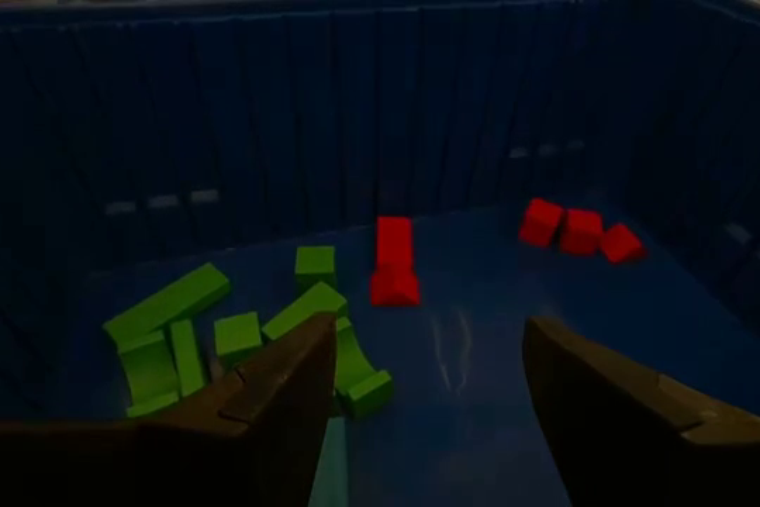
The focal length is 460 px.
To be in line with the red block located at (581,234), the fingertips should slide 17.1 cm right.
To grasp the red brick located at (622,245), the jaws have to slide right.
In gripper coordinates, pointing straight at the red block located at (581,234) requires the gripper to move down.
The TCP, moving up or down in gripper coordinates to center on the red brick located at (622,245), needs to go 8.3 cm down.
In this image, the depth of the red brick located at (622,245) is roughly 41.4 cm.
